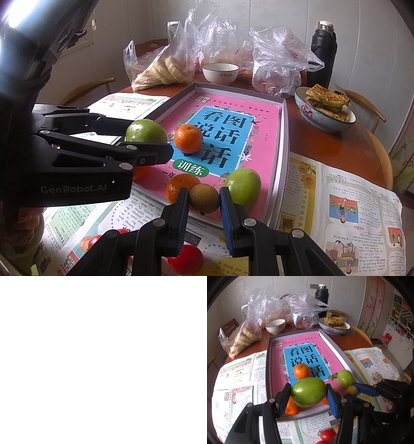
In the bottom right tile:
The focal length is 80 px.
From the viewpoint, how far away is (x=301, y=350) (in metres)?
0.277

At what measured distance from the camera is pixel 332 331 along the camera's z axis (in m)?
0.356

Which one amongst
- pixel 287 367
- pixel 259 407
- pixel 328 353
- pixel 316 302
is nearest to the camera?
pixel 259 407

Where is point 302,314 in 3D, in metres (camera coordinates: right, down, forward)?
(-0.031, -0.251, 0.341)

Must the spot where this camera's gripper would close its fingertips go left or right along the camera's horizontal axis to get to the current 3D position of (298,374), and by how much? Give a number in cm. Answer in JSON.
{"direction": "left", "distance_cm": 2.4}

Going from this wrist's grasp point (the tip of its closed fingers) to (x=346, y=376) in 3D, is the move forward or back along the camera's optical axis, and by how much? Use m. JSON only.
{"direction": "forward", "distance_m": 0.035}

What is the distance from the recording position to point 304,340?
31.8cm

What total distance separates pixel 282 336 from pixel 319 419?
0.317 metres

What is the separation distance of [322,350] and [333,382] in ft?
0.409

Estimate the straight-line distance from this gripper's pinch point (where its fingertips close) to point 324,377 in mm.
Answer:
88

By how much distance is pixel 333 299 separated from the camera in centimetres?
85.9

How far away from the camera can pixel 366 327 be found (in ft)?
4.544

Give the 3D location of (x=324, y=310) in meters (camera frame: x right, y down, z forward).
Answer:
(0.080, -0.282, 0.341)

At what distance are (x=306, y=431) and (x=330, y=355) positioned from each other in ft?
0.770

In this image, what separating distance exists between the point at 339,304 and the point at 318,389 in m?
1.378

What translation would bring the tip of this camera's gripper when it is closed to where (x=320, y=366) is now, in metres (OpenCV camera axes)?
(0.034, -0.028, 0.101)

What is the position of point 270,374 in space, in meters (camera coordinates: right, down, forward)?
(-0.108, 0.028, 0.202)

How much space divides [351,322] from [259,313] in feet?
5.097

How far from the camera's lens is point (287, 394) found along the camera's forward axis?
0.096 meters

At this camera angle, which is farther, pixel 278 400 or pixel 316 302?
pixel 316 302

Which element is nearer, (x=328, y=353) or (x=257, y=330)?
(x=328, y=353)

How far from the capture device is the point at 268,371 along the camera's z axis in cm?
20.0

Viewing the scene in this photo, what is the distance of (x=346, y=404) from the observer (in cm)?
6.9

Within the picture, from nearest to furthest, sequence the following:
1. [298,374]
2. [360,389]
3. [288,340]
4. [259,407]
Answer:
[259,407], [360,389], [298,374], [288,340]

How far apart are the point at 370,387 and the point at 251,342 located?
472 millimetres

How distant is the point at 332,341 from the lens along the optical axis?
0.274 meters

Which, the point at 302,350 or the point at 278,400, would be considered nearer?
the point at 278,400
